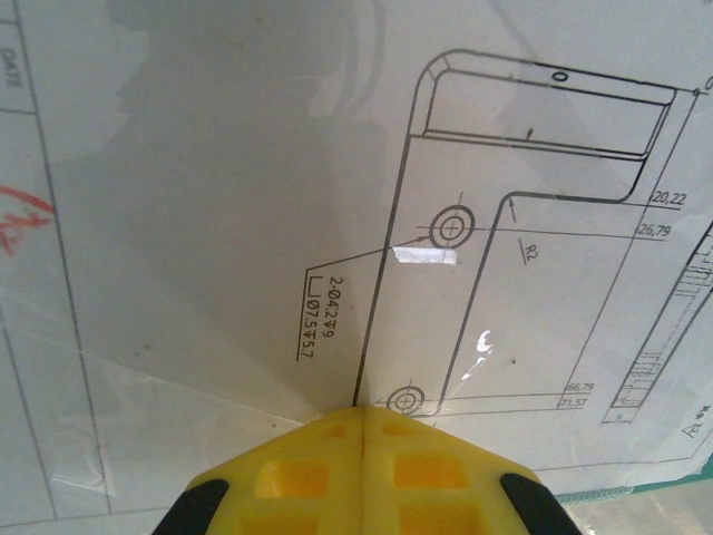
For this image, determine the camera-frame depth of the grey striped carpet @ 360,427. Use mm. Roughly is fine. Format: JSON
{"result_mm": null}
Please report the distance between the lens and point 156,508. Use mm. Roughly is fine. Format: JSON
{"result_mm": 74}
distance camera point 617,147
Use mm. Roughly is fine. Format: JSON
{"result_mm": 60}
